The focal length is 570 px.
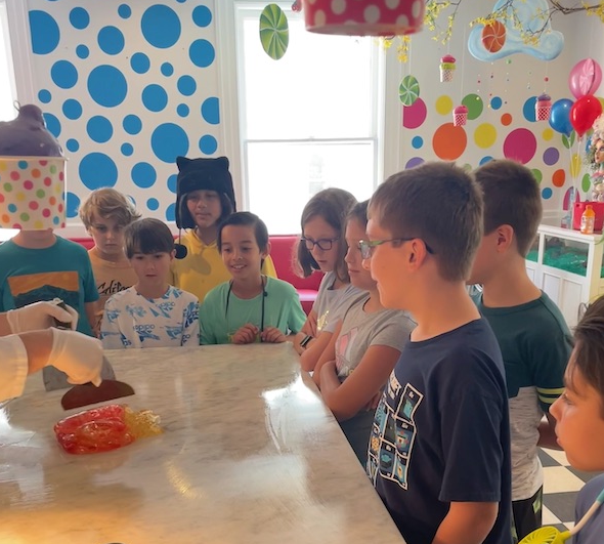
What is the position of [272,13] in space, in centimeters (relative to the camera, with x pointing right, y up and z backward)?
(-18, 164, -358)

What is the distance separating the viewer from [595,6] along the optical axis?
447cm

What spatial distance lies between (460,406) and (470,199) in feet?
1.32

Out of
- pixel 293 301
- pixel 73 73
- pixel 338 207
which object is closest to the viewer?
pixel 338 207

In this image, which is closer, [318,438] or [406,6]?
[406,6]

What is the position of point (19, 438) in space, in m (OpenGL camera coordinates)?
(-0.61, -0.36, -1.24)

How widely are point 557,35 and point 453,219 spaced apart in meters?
3.92

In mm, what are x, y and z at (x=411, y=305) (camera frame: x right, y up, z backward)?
(217, -67, -1122)

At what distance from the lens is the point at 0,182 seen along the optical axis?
117 cm

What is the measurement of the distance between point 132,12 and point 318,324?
369 centimetres

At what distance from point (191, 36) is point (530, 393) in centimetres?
412

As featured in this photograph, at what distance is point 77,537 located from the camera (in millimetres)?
899

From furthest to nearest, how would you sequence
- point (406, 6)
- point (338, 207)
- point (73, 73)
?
point (73, 73) → point (338, 207) → point (406, 6)

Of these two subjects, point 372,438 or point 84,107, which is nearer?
point 372,438

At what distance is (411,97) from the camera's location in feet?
15.2

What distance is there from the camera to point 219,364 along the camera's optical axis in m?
1.66

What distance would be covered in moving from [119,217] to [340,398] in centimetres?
167

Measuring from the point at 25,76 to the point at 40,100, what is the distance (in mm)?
206

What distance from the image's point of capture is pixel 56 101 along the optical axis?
4.50 metres

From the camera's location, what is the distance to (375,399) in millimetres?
1428

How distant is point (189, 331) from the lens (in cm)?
207

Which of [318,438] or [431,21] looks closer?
[318,438]

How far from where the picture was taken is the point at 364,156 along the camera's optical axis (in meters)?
5.06
